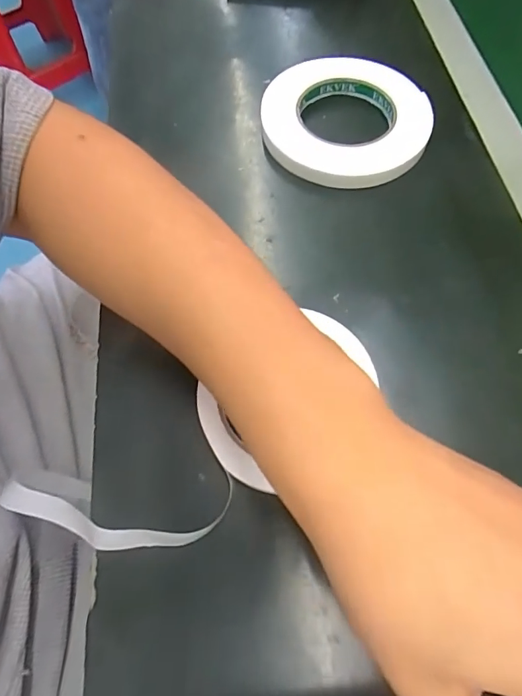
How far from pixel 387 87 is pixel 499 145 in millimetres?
102

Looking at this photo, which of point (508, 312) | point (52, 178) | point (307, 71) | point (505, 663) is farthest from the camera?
point (307, 71)

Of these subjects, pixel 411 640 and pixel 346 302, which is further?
pixel 346 302

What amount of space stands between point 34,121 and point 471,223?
0.911 ft

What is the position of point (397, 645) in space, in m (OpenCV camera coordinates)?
(0.044, 0.092, 0.148)

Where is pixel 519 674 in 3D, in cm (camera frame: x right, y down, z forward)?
(7.4, 9.1, 13.3)

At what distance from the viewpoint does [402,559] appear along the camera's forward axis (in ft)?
0.476

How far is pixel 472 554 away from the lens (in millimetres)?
139

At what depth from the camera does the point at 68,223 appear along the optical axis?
0.711 ft

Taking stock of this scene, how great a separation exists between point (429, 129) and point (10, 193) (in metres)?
0.295

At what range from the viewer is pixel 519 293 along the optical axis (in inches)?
10.72

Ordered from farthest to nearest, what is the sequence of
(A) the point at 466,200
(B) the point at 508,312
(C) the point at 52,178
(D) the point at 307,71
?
(D) the point at 307,71 → (A) the point at 466,200 → (B) the point at 508,312 → (C) the point at 52,178

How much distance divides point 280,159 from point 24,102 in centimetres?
17.8

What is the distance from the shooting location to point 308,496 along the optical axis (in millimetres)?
162

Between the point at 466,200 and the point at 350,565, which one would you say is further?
the point at 466,200

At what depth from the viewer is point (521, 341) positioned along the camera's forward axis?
0.268m

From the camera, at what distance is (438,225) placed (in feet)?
0.991

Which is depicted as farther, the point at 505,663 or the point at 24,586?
the point at 24,586

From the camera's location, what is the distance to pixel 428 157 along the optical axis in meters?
0.318

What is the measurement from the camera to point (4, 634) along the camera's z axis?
318 millimetres

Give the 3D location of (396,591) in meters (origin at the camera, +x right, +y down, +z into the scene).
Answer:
(0.043, 0.075, 0.145)

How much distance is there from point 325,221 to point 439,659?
9.85 inches

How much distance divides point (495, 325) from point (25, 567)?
359 millimetres
